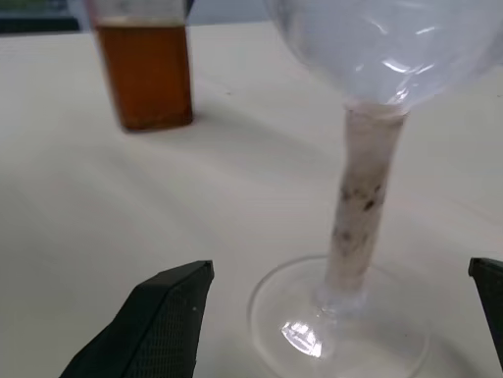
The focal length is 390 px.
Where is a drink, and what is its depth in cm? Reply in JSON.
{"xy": [146, 56], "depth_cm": 26.2}
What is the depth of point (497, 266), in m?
0.091
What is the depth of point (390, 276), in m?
0.158
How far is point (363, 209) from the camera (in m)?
0.119
